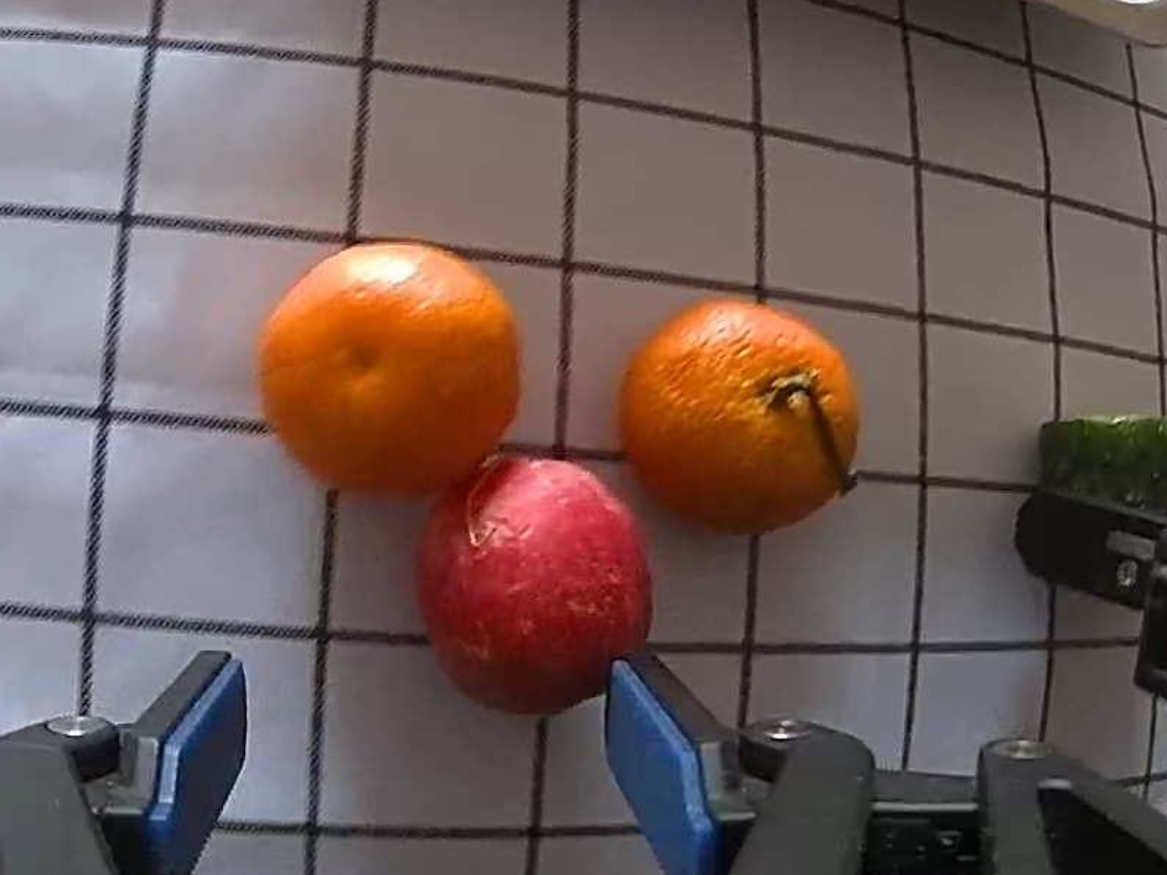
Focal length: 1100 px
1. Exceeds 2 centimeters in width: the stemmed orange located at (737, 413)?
yes
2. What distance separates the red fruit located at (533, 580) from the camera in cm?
The depth is 16.2 centimeters.
